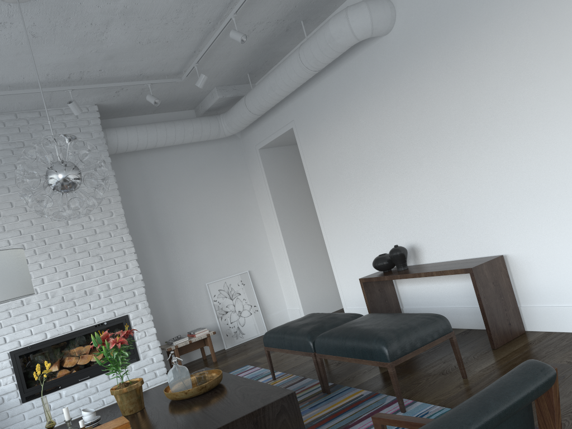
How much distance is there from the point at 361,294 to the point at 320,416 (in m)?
2.41

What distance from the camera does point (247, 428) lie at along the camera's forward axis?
248 cm

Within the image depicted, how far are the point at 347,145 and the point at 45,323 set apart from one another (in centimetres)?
358

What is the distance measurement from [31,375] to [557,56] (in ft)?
17.3

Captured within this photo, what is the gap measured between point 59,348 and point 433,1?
475cm

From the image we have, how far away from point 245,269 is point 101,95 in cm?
288

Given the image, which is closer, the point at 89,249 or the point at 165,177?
the point at 89,249

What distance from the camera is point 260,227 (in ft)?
23.1

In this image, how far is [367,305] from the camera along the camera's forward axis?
478 centimetres

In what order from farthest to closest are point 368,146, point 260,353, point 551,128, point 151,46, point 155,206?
point 155,206
point 260,353
point 368,146
point 151,46
point 551,128

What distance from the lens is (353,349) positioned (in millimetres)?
3246

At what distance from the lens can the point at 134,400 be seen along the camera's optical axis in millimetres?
3075

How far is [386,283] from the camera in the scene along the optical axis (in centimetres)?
492

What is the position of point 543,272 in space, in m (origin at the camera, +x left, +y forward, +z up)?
(-1.89, 3.64, -0.43)

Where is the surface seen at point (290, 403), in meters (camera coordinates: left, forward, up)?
(-0.02, 2.62, -1.00)

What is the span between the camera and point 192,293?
252 inches

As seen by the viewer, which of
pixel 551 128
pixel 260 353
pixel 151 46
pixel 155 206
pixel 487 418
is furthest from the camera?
pixel 155 206

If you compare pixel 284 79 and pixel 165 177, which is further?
pixel 165 177

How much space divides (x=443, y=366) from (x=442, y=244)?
1.19 m

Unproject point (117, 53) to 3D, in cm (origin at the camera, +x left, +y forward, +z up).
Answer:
(154, 453, 147)

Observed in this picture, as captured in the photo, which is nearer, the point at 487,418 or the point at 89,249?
the point at 487,418

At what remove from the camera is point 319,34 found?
4.51m

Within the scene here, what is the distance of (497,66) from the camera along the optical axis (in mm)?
3595
